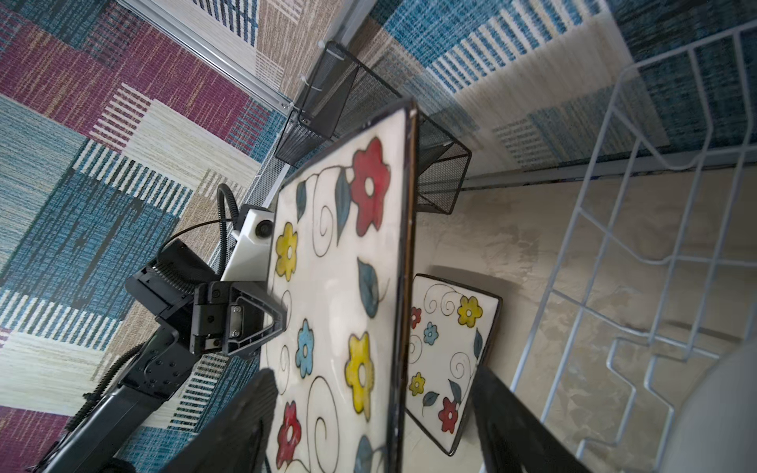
Please tell me the depth of the dish rack at (645, 339) as seen from the camera. Give it in cm. Roughly is fine. Leave out the unit.
28
Tell me the gap between the fingertips and the flowered square plate at (453, 312). Give it in cm. Roughly is fine. Leave out the unit.
38
What's the lateral misalignment of the dish rack at (645, 339) relative to the jaws (cm)? Roughly is fine. Leave out the unit. Count right as positive.
28
